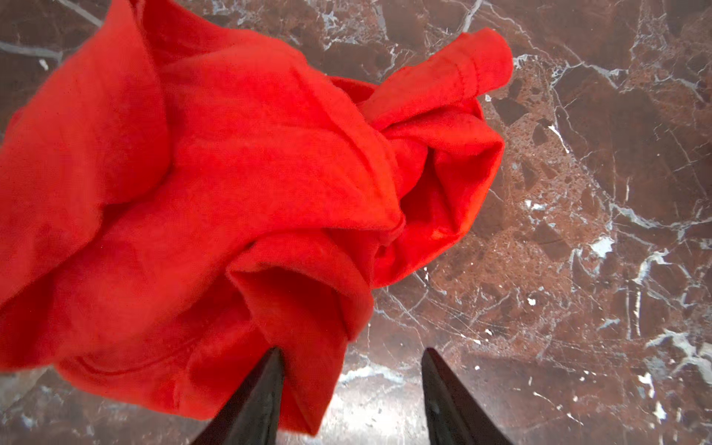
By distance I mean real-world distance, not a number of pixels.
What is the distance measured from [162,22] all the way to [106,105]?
0.162 feet

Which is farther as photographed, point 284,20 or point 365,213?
point 284,20

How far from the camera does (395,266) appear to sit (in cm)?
16.7

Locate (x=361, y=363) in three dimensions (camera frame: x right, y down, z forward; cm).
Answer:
(0.5, 9.5, 17.8)

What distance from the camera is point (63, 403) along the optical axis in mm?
159

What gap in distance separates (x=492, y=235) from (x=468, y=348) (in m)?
0.083

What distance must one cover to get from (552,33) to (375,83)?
174 millimetres

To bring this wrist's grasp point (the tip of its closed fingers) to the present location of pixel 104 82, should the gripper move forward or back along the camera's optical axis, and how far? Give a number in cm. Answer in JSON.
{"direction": "back", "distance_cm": 1.8}

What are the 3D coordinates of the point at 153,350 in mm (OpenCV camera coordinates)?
(-93, 56, 116)

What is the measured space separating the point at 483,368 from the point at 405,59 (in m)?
0.237

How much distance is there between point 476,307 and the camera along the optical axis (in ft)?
0.626

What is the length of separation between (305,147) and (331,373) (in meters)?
0.089

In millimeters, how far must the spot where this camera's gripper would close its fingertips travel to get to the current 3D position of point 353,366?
95

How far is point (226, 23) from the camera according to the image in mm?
200

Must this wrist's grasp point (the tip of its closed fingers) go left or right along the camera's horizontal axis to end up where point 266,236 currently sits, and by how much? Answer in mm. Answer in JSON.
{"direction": "left", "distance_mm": 28}

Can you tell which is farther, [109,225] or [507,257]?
[507,257]

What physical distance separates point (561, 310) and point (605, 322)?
0.038 m

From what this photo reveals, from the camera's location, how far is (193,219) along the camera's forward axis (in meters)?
0.084

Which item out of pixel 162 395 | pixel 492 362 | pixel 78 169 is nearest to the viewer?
pixel 78 169

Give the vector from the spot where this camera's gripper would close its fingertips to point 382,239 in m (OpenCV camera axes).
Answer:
(0.013, -0.043, 0.015)

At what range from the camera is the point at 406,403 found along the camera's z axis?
0.583 feet

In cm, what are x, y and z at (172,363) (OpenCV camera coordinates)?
(-8.5, 6.2, 11.6)

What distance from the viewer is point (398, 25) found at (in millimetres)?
214

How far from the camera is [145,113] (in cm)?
8.0

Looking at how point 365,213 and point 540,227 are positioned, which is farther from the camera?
point 540,227

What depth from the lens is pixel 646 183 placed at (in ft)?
0.712

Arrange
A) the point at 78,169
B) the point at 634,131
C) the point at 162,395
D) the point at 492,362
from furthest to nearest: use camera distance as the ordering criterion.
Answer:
the point at 634,131
the point at 492,362
the point at 162,395
the point at 78,169
